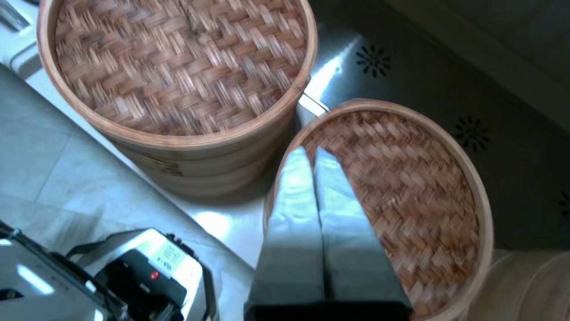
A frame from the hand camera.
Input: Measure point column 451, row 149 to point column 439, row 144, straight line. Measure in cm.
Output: 1.4
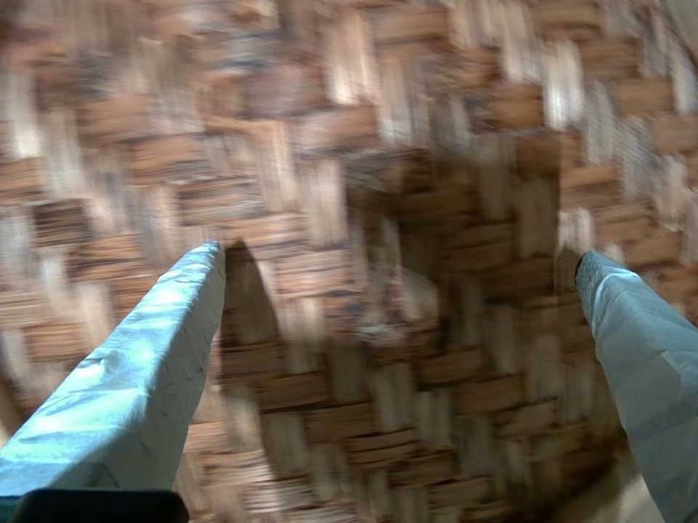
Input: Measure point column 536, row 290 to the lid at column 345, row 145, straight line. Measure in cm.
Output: 7.5
